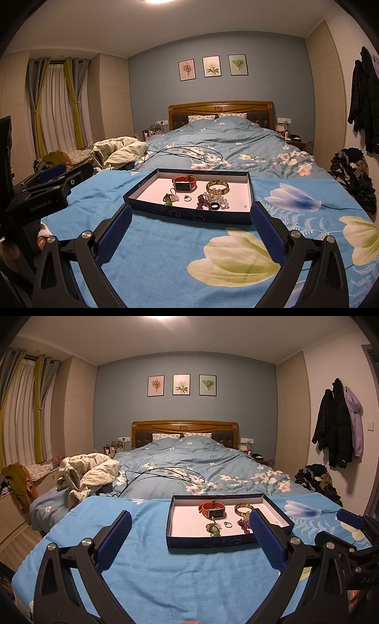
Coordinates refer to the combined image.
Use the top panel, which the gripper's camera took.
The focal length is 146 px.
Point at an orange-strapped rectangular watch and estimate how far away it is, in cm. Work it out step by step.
Location: (184, 183)
Opposite edges: (172, 184), (196, 183)
Size in the image = sqrt((196 - 172)^2 + (184 - 183)^2) = 24 px
True size ≈ 6.4 cm
Distance = focal length * true size / size in the image = 146 * 6.4 / 24 = 38.9 cm
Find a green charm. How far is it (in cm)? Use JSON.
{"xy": [167, 199], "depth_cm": 34.3}
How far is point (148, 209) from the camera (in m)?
0.308
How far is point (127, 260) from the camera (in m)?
0.184
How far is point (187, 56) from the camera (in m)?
2.097
